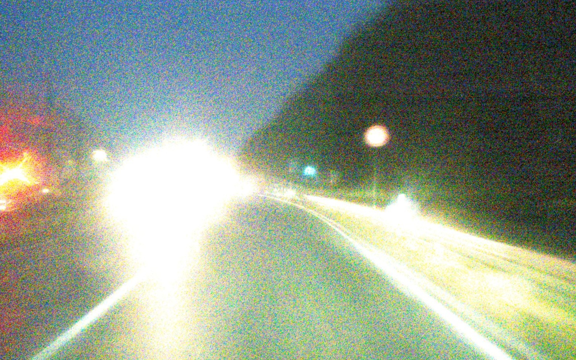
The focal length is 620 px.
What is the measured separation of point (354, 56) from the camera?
18922 mm

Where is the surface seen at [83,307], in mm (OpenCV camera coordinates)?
(-2422, 1438, 7385)

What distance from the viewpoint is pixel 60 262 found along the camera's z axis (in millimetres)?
12607

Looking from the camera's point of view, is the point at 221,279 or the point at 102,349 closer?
the point at 102,349

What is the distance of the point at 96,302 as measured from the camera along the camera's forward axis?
8.23 m

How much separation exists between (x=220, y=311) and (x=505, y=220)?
9901 millimetres

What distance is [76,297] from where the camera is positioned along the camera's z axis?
27.7 ft

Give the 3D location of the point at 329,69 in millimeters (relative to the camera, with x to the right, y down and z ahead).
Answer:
(1276, -3211, 19050)

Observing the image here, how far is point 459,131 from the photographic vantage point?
23155mm

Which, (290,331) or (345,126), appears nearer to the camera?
(290,331)

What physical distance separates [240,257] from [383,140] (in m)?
7.36

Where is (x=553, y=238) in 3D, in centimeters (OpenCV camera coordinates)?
(496, 104, 1149)

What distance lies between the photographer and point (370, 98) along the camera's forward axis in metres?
19.1

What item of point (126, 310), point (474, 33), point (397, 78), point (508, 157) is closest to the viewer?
point (126, 310)

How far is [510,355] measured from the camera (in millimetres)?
5648

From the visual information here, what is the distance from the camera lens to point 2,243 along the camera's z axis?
1724 centimetres

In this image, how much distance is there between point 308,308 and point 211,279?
2.98 meters

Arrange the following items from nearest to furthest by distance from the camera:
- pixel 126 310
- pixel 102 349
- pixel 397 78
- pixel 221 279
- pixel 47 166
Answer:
1. pixel 102 349
2. pixel 126 310
3. pixel 221 279
4. pixel 397 78
5. pixel 47 166

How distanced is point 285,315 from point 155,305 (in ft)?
5.92

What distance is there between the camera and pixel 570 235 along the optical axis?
11.3 meters

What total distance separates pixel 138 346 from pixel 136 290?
9.52 feet

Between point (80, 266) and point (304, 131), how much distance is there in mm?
9218
